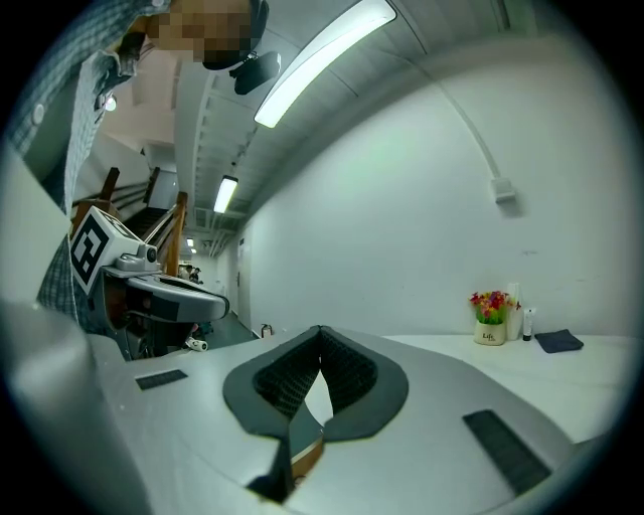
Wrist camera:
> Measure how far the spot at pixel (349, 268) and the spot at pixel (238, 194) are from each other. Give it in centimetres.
267.4 cm
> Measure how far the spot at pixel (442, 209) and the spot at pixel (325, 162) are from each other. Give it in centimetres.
100.1 cm
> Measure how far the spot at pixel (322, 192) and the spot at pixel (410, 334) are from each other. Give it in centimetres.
113.6 cm
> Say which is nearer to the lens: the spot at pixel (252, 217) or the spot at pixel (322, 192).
the spot at pixel (322, 192)
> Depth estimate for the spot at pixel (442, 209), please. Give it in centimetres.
56.2 cm
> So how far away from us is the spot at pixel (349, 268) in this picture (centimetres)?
94.0 cm
